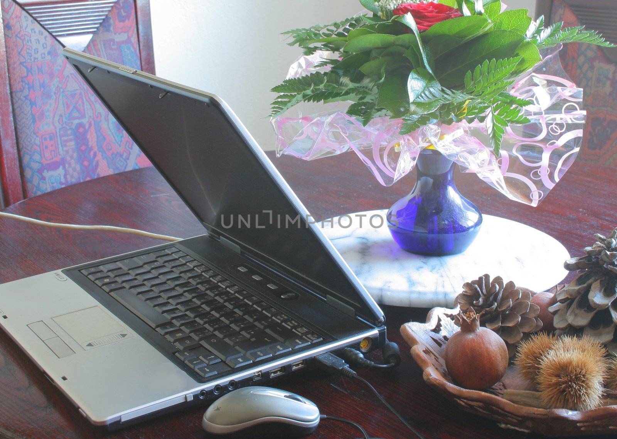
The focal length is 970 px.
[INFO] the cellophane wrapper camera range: 41.6 inches.
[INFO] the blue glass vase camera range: 43.7 inches.
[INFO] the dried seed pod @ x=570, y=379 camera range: 32.0 inches.
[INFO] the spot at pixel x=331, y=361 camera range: 35.4 inches.
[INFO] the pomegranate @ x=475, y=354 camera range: 33.4 inches.
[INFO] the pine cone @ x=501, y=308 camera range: 36.0 inches.
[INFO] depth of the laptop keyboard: 39.4 inches.
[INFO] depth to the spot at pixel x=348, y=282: 37.3 inches.
